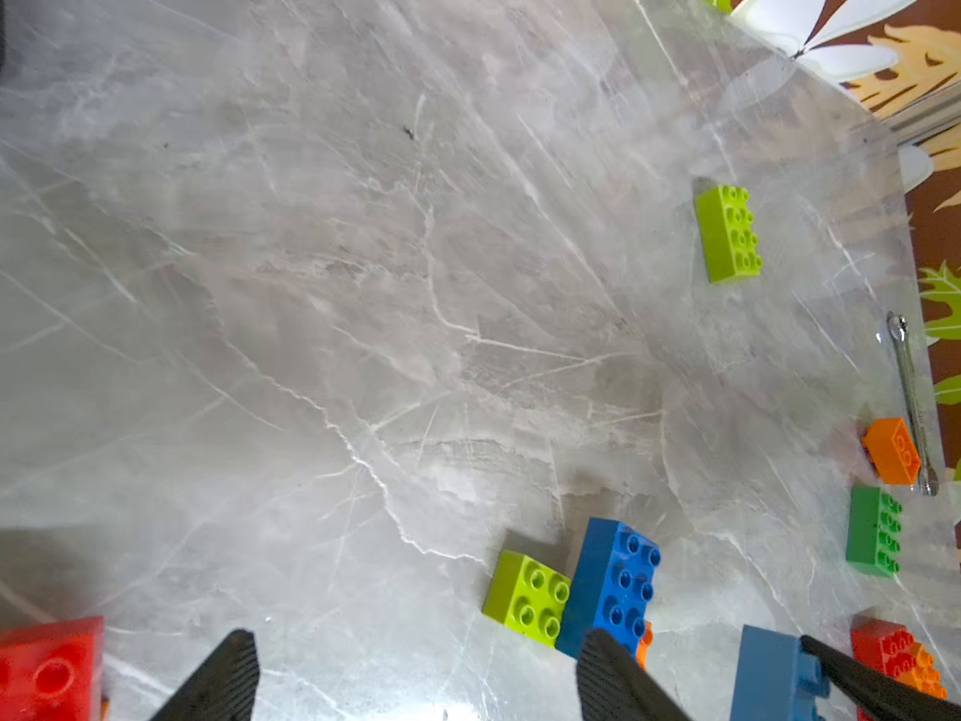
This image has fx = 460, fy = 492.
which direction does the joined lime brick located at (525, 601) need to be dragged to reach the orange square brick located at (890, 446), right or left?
Right.
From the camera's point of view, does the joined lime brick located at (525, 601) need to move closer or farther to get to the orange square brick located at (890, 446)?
Farther.
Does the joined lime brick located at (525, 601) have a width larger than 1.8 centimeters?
Yes.
